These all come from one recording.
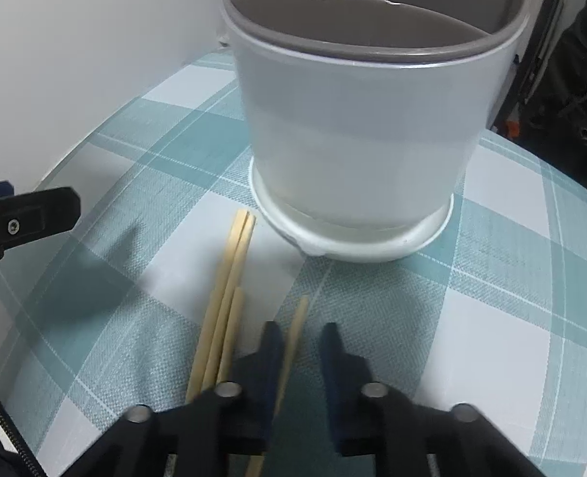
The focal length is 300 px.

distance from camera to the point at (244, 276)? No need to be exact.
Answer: 14 centimeters
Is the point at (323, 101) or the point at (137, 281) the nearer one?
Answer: the point at (323, 101)
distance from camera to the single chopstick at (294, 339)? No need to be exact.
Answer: 12 centimeters
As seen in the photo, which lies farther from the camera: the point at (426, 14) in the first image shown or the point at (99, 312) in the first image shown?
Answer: the point at (99, 312) in the first image shown
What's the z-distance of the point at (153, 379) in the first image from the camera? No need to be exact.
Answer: 11 centimeters
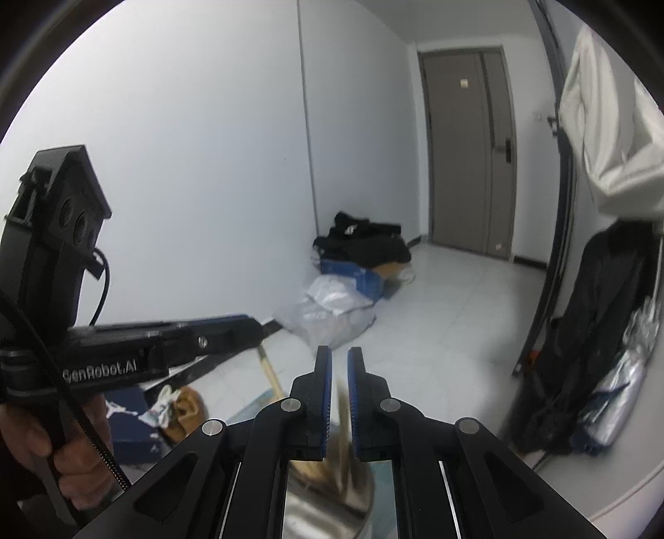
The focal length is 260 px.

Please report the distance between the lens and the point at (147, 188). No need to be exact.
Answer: 68 centimeters
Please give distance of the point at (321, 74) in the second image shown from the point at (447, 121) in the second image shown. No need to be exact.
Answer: 135 centimeters
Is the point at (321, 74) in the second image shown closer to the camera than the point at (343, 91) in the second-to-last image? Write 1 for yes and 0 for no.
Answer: 0
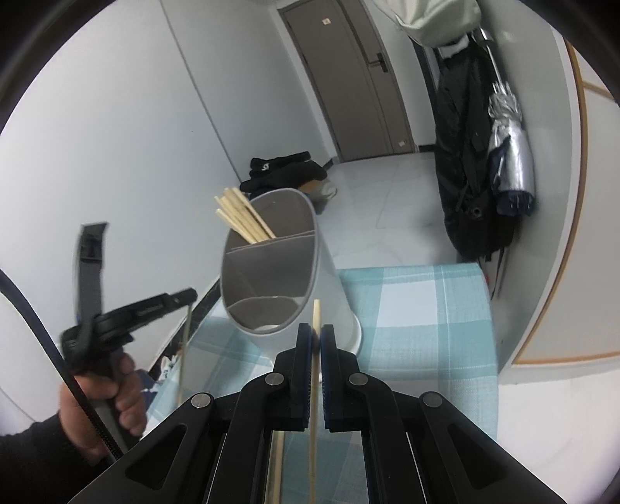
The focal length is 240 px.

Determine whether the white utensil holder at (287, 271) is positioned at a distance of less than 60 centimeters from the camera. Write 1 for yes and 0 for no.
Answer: 1
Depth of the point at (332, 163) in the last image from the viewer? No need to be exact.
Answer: 249 centimeters
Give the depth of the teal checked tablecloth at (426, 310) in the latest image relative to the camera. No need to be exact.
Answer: 27 centimeters
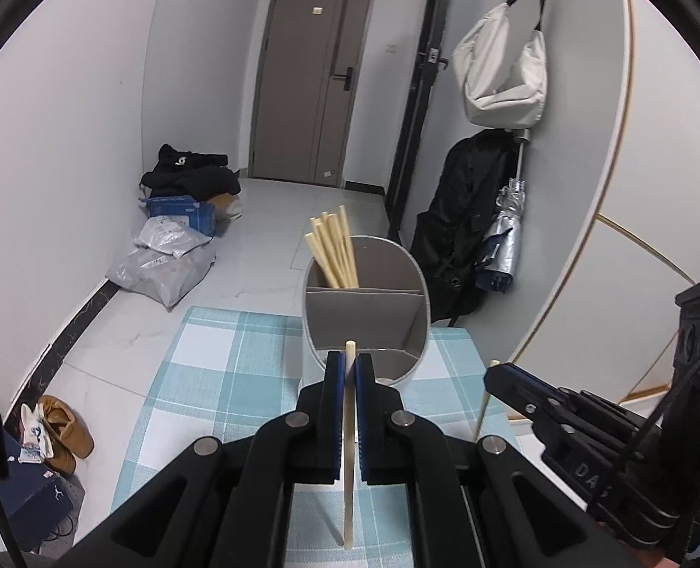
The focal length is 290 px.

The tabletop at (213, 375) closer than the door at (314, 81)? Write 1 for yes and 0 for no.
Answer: 1
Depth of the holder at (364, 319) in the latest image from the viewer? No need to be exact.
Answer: 27 centimeters
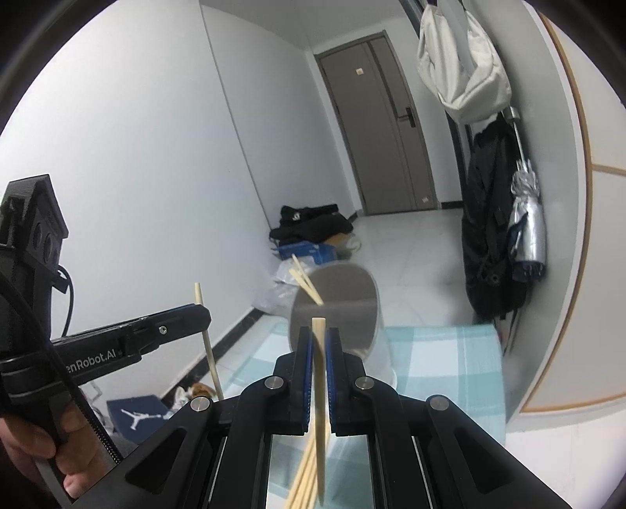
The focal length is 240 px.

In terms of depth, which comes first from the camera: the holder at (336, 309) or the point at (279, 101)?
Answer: the holder at (336, 309)
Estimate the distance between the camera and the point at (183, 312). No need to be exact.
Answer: 14 centimeters
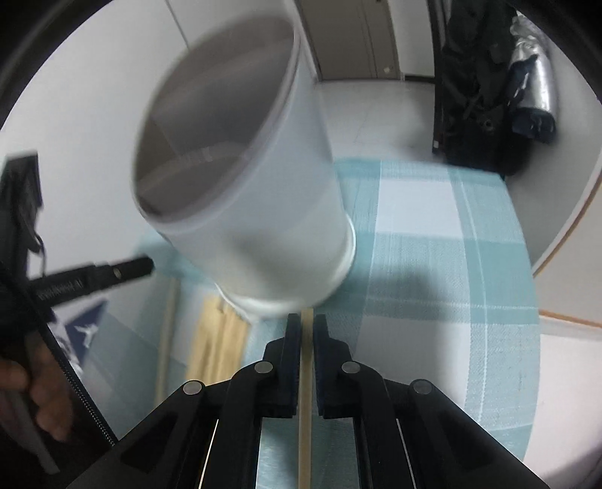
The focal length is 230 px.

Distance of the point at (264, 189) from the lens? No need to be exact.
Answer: 8 centimeters
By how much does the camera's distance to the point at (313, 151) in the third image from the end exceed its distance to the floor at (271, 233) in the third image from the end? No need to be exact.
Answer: 76 centimeters
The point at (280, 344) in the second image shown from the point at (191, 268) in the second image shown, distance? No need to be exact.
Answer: 56 centimeters
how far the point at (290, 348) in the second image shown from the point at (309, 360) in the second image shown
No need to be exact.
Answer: 13 centimeters
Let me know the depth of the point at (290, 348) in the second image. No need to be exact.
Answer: 118 centimeters
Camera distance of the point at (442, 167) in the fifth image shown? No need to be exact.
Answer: 202 centimeters
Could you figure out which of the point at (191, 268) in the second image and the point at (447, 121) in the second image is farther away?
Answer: the point at (447, 121) in the second image
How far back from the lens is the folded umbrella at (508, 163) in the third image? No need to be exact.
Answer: 25 centimeters
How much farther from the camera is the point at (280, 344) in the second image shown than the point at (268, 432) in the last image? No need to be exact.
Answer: 110 centimeters
